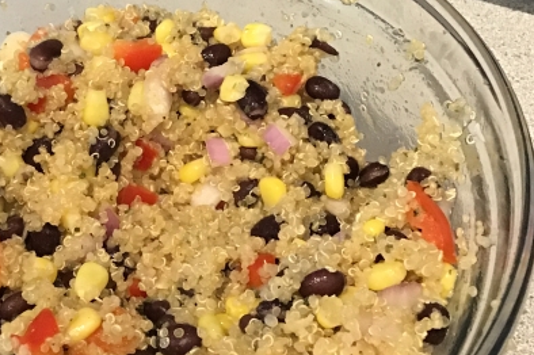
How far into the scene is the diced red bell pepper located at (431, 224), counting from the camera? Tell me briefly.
31.4 centimetres from the camera.
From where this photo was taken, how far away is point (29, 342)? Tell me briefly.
About 31.0 centimetres from the camera.
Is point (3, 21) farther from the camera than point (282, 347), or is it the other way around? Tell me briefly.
Point (3, 21) is farther.
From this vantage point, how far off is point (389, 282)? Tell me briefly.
About 30.6 centimetres.
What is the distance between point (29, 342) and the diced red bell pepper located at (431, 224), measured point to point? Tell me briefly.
~10.3 centimetres
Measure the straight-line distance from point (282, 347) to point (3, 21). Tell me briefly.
Roughly 14.9 centimetres in a straight line.
